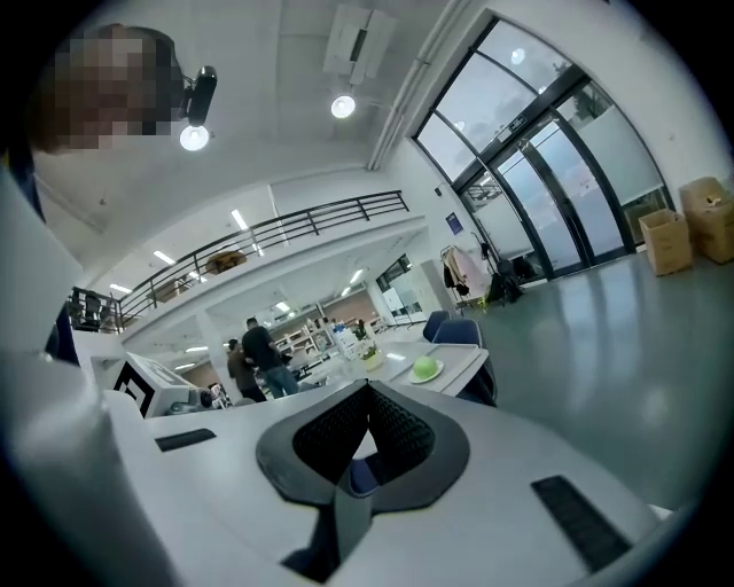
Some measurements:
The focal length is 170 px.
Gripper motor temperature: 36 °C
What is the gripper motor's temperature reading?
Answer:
36 °C
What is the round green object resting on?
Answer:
The round green object is on a white plate on the table.
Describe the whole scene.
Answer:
This is a fisheye view of a large, bright indoor workspace with white walls, a glossy floor and an upper level behind a dark railing. Two people stand near cluttered tables in the background, and tall glass doors are on the right. A dark gripper is in the foreground, and a person with a blurred-out face is at the upper left.
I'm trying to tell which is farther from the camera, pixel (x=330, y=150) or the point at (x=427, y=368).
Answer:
pixel (x=330, y=150)
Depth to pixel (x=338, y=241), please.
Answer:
3.3 m
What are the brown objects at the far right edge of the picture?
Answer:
Cardboard boxes
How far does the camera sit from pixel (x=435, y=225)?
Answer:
3.9 m
